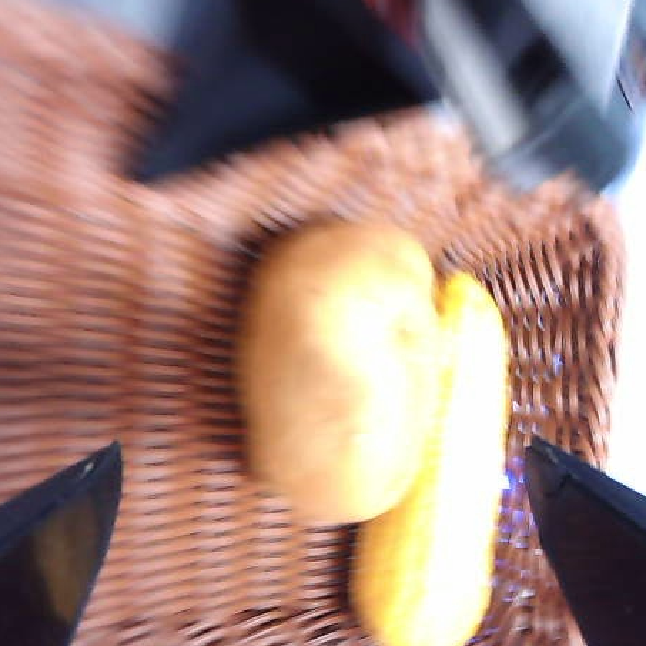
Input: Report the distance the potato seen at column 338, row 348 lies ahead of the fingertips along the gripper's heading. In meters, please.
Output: 0.064 m.
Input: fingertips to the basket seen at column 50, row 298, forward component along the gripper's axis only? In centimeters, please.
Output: 6.9 cm.
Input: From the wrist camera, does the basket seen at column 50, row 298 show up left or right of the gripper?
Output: Left.
